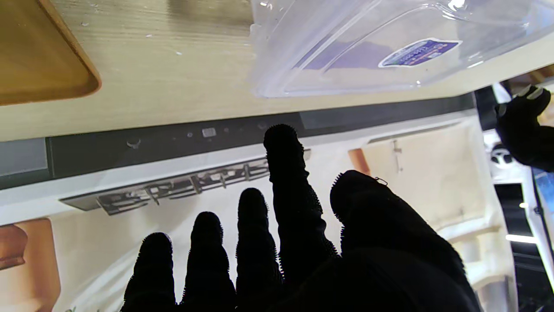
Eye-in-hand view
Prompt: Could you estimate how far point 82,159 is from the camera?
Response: 386 mm

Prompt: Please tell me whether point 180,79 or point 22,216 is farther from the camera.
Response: point 22,216

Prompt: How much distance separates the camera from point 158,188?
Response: 426 mm

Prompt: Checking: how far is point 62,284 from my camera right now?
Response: 332 mm

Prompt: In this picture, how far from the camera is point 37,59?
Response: 185 mm

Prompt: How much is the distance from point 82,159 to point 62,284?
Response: 186 mm

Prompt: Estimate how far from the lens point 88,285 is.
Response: 346 mm

